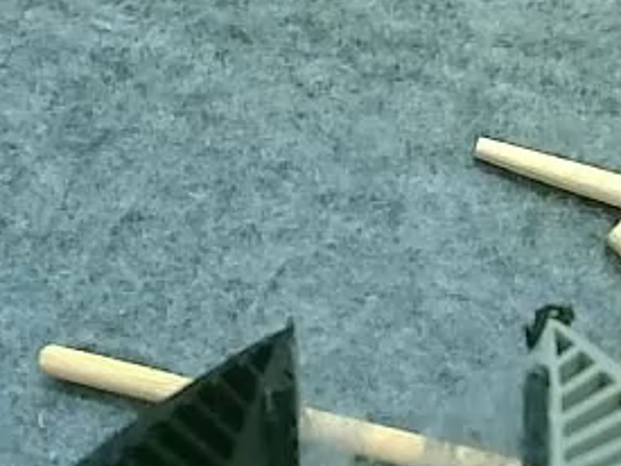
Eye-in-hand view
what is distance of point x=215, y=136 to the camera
189 mm
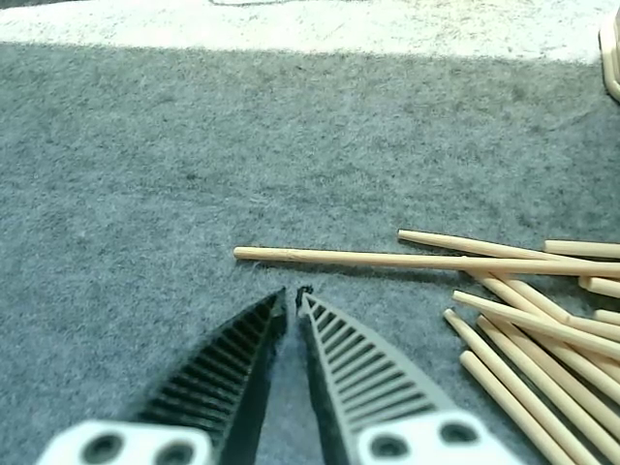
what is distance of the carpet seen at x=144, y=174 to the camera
239 mm
